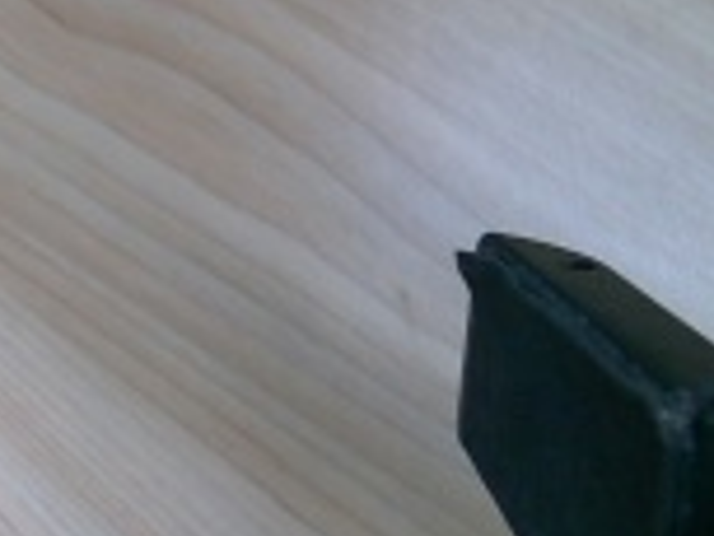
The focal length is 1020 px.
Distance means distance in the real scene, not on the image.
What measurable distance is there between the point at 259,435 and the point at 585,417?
0.410 feet

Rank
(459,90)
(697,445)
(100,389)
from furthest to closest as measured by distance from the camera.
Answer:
(459,90)
(100,389)
(697,445)

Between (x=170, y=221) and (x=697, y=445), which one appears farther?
(x=170, y=221)

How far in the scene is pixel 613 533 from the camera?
84 mm

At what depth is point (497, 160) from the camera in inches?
8.71

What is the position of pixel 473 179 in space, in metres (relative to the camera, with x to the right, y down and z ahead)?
(0.023, -0.018, 0.220)

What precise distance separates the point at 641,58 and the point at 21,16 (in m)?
0.134

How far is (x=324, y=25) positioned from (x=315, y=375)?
0.251 feet

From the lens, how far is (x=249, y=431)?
8.06 inches

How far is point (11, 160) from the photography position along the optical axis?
212 mm

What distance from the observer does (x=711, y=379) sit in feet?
0.261

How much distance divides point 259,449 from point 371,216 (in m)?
0.053

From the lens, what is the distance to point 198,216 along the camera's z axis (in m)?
0.213

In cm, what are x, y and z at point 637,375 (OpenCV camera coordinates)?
(2.0, 0.8, 8.1)

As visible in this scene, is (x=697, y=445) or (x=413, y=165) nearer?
(x=697, y=445)

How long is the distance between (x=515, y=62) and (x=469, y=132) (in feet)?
0.061

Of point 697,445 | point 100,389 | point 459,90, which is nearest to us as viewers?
point 697,445

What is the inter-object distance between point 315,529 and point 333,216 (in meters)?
0.063

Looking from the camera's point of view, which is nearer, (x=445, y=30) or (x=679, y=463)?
(x=679, y=463)

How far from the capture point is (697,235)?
22.1cm

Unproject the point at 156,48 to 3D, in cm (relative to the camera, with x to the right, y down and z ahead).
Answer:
(-4.4, -4.9, 22.0)

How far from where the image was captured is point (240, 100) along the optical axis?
0.220m

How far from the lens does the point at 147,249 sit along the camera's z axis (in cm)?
21.1
